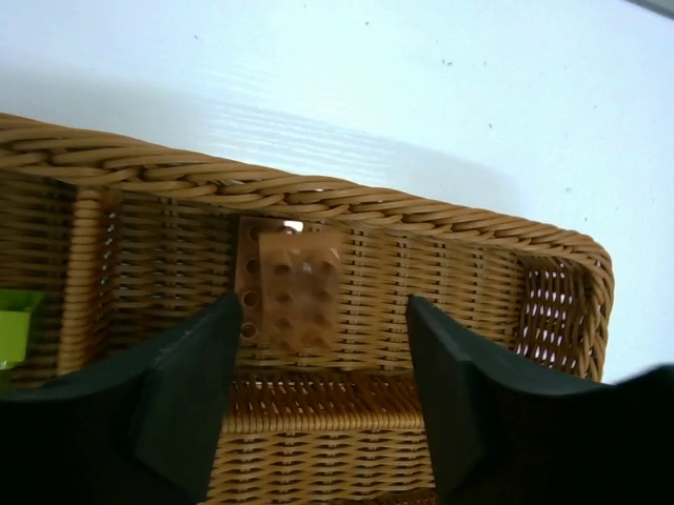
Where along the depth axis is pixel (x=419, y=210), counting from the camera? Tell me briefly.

In this image, the depth of pixel (x=419, y=210) is roughly 18.1 cm.

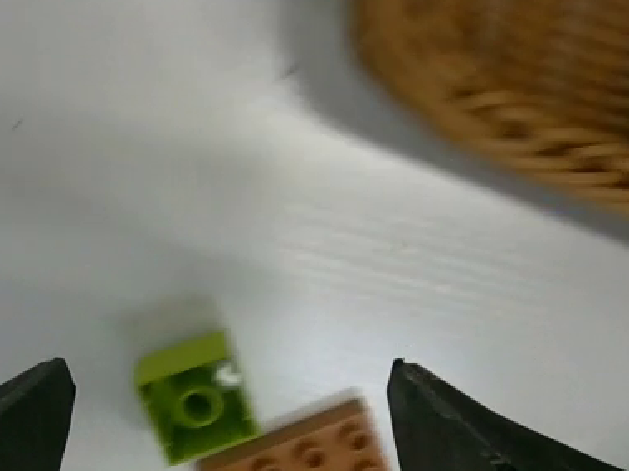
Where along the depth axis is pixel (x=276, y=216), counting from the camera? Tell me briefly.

In this image, the depth of pixel (x=276, y=216) is roughly 20.7 cm.

